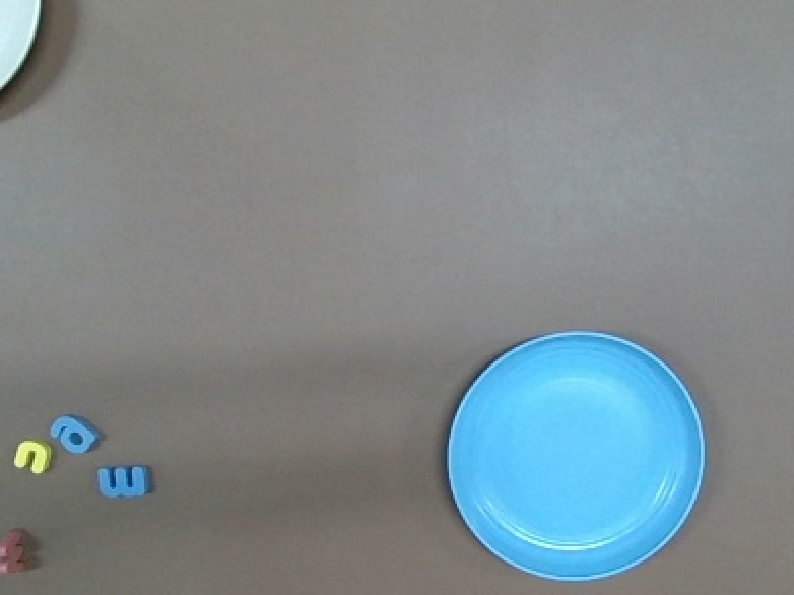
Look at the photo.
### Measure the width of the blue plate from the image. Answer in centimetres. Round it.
20 centimetres

